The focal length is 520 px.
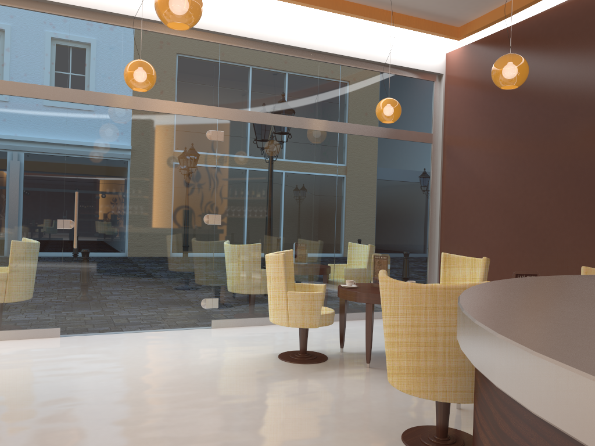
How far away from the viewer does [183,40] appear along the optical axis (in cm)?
596

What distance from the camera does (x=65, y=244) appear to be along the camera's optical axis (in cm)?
548

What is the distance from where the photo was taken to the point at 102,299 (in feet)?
18.5

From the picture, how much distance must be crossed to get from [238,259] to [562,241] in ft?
12.0

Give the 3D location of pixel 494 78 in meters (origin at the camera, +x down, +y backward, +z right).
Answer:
(-1.23, -4.37, 1.67)

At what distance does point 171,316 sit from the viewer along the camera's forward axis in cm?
595

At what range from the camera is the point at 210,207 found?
20.1 ft

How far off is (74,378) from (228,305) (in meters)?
2.34

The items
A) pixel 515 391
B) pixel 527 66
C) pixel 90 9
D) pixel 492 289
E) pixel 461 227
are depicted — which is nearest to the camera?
pixel 515 391

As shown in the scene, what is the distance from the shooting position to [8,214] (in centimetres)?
525

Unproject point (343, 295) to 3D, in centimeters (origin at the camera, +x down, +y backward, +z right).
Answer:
(69, -486, 44)

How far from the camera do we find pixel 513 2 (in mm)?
6047

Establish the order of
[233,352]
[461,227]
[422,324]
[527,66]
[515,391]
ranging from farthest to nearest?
[461,227] > [233,352] > [527,66] > [422,324] > [515,391]

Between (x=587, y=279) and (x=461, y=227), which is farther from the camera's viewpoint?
(x=461, y=227)

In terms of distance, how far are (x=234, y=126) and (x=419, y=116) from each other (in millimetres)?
2774

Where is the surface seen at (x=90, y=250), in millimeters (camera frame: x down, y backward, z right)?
(293, -5579, -2243)

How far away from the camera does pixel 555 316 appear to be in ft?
3.87

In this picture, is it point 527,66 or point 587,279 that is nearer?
point 587,279

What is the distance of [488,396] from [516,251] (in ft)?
17.9

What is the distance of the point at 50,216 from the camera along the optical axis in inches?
213

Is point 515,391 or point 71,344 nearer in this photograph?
point 515,391

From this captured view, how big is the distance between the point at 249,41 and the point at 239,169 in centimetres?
157

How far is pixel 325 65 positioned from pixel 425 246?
114 inches
